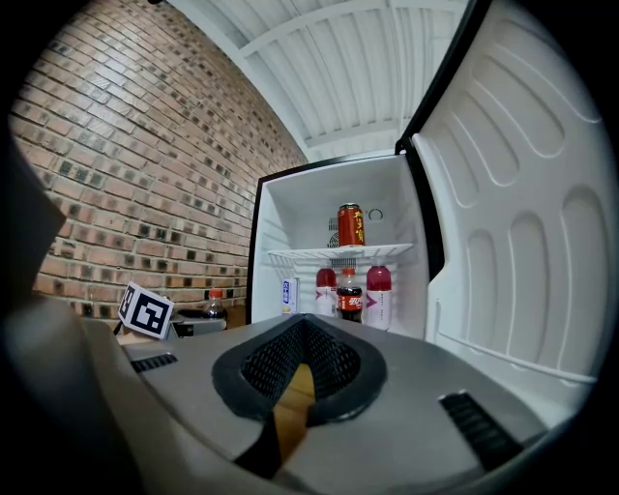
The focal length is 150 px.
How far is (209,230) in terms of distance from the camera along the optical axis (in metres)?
0.631

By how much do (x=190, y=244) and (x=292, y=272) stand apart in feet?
1.586

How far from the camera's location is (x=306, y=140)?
1854mm

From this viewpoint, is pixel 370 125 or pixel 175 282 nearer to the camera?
pixel 175 282

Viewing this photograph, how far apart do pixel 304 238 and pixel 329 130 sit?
191.4cm

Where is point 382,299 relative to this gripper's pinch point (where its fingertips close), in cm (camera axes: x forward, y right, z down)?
(21.2, 18.2, 7.7)

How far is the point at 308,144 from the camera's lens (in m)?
1.835

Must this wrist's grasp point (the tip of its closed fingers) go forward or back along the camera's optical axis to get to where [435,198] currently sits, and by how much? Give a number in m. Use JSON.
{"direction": "forward", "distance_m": 0.061}

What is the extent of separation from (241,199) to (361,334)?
92.1cm

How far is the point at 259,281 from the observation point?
35.2 cm

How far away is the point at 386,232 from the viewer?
1.423 ft

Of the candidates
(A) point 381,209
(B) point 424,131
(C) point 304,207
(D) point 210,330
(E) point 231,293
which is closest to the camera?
(B) point 424,131

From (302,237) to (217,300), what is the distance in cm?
35.1

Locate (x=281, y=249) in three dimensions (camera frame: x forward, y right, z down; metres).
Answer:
(0.453, -0.087, 0.015)

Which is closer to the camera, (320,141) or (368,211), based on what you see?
(368,211)

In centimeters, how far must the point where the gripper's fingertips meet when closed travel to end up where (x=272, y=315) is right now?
31.9

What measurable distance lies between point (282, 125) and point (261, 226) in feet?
4.658

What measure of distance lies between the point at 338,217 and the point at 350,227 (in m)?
0.044

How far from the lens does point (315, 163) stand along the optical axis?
346mm

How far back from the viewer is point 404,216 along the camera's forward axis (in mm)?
306

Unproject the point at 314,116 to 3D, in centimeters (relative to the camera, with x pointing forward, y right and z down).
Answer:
(146.0, 6.3, -158.8)

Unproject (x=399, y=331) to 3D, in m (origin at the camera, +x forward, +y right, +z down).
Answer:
(0.304, 0.228, 0.218)

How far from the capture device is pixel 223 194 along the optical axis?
0.702m

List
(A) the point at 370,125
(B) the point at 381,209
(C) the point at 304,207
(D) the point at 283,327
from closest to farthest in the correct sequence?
(D) the point at 283,327
(B) the point at 381,209
(C) the point at 304,207
(A) the point at 370,125

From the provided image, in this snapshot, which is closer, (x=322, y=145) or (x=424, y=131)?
(x=424, y=131)

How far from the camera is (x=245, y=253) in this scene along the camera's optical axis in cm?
83.9

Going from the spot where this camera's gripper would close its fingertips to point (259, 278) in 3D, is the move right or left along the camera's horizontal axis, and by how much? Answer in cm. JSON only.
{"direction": "left", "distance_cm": 11.9}
